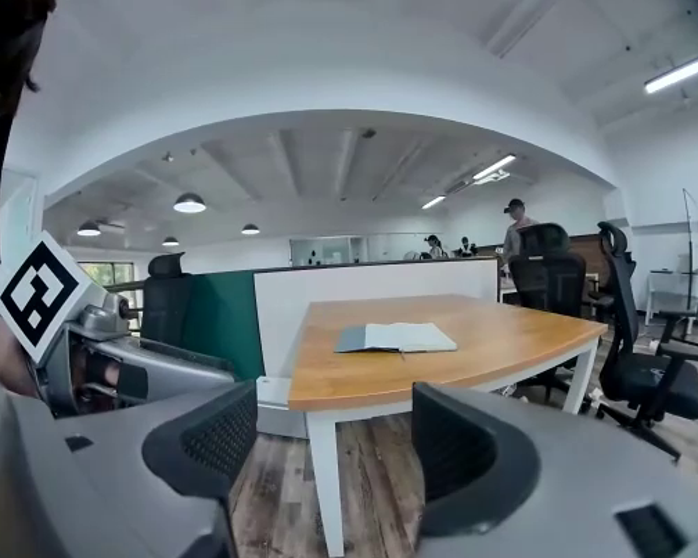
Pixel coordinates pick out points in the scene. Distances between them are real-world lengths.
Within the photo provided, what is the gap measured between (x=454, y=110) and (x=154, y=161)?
5.061m

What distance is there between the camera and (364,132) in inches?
110.28

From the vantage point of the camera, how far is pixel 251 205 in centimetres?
612.8

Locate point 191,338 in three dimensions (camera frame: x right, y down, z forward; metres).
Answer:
(-1.186, 0.459, 1.304)

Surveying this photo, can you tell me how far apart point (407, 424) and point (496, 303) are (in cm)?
91.1

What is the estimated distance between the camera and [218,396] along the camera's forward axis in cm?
6.5

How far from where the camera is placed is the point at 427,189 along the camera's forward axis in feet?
20.974

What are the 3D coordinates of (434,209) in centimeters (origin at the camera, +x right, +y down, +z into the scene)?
(297.2, -237.9, 692.2)

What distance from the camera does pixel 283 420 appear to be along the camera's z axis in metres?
1.041

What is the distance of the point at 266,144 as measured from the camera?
12.191 ft

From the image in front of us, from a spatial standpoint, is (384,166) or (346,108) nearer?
(346,108)

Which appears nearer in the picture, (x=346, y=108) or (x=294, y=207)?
(x=346, y=108)

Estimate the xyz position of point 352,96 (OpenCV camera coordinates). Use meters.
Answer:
(0.064, -1.458, 1.373)

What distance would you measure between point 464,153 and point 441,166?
0.789m

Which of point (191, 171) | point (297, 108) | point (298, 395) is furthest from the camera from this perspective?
point (191, 171)

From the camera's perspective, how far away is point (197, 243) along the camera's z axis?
19.168 feet

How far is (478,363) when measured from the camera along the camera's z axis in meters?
0.412

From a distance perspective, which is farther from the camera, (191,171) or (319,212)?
(319,212)

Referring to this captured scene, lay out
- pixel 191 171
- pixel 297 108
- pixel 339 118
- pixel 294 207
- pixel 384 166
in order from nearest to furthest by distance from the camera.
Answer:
pixel 297 108, pixel 339 118, pixel 191 171, pixel 384 166, pixel 294 207

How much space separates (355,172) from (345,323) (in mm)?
5606

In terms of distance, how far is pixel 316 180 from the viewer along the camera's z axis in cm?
593.3

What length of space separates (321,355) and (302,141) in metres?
4.717

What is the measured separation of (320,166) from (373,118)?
408.9 centimetres
